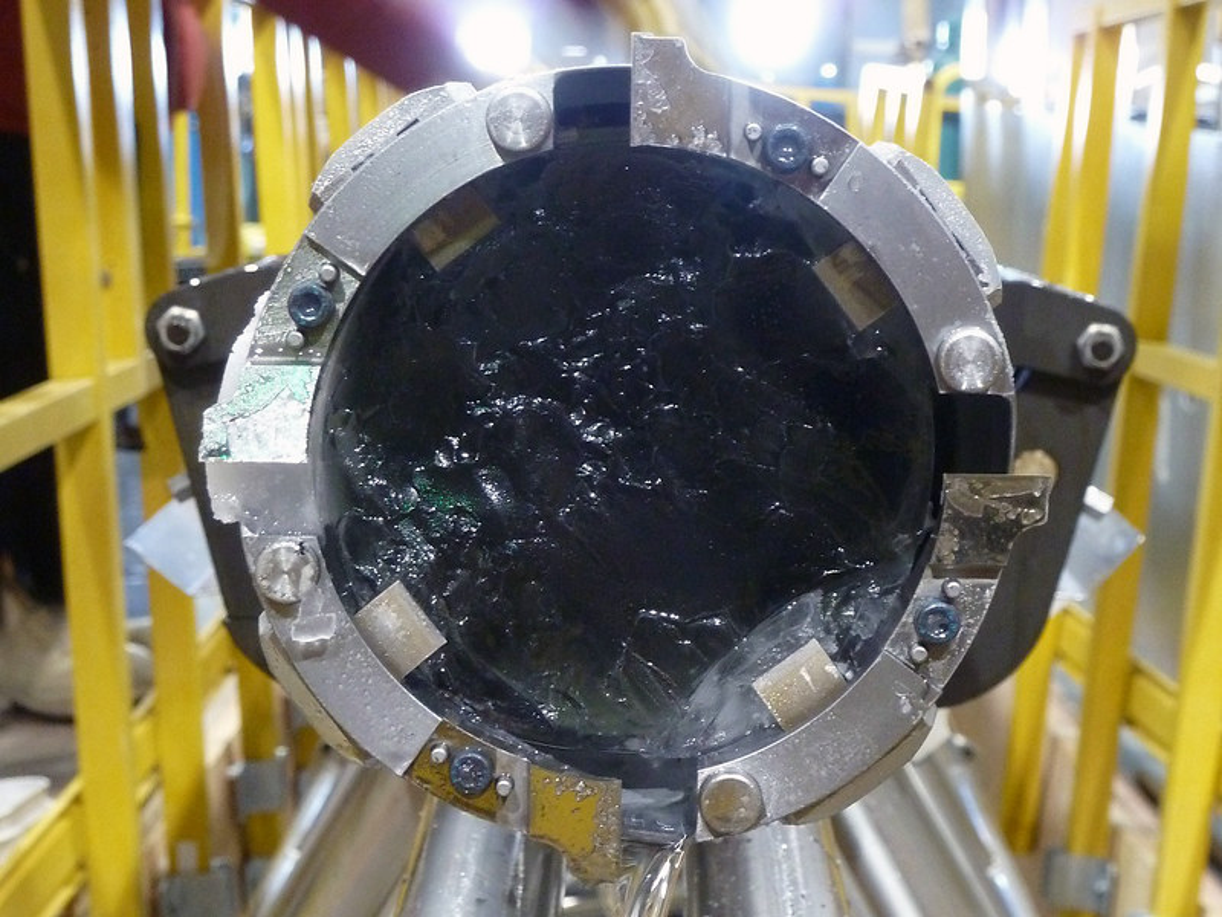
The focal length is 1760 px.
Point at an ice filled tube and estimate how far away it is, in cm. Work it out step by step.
Location: (622, 453)
Edges: (213, 410), (1044, 502)
Size in the image = √((1044 − 213)² + (502 − 410)²) = 836 px
Physical size ≈ 16.8 cm
Distance from the camera = focal length × physical size ÷ size in the image = 1760 × 16.8 ÷ 836 = 35.4 cm
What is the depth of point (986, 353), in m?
0.328
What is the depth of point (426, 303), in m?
0.357
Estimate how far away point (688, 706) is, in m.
0.363
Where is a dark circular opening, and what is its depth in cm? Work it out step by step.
Location: (628, 447)
Edges: (316, 424), (931, 474)
Size in the image = √((931 − 316)² + (474 − 424)²) = 617 px
Physical size ≈ 12.6 cm
Distance from the camera = focal length × physical size ÷ size in the image = 1760 × 12.6 ÷ 617 = 35.9 cm
